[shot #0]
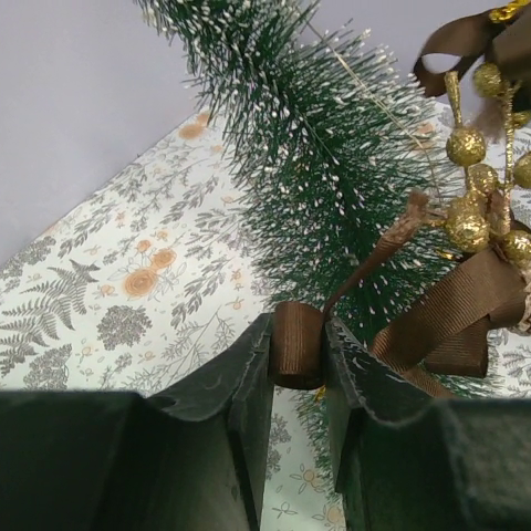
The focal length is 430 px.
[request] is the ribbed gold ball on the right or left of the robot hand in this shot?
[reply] Right
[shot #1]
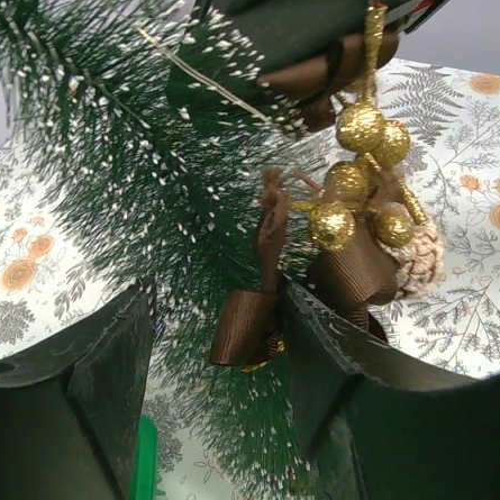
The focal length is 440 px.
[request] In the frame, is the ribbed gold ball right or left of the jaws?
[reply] Right
